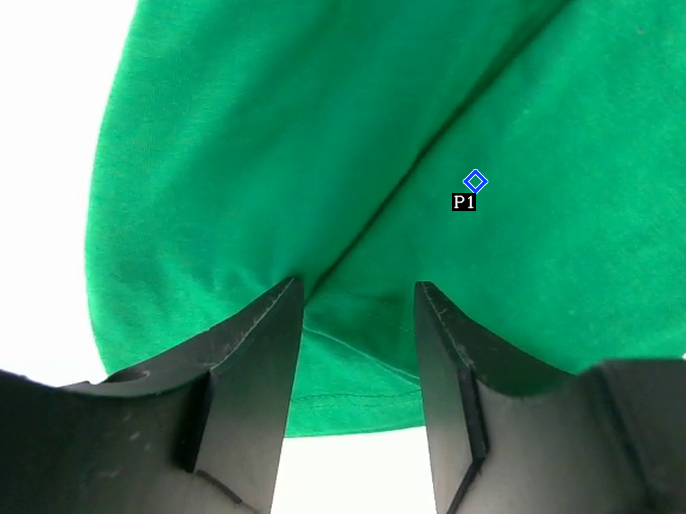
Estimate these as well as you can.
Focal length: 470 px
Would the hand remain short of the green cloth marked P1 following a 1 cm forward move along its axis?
yes
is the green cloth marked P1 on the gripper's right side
yes
